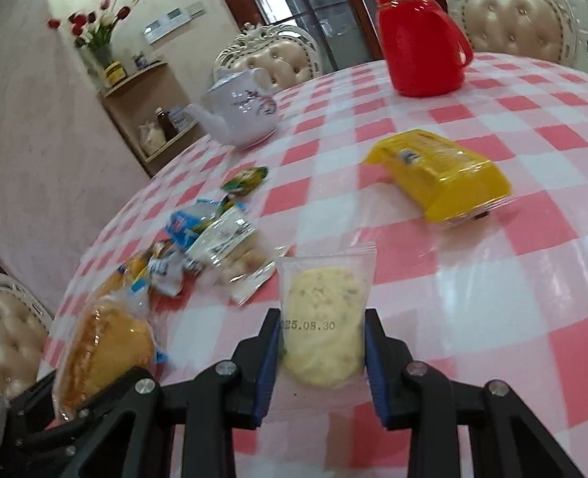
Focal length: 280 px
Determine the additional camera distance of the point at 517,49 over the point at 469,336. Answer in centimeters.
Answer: I'd say 41.4 cm.
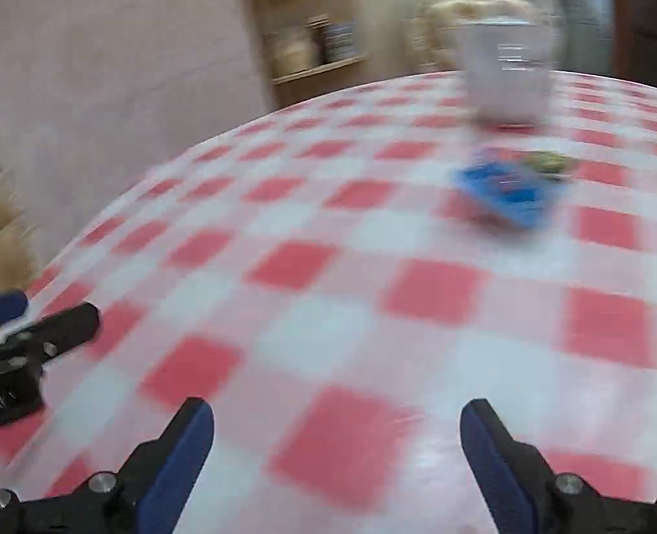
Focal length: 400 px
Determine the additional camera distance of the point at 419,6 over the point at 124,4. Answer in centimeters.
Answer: I'd say 29.2 cm.
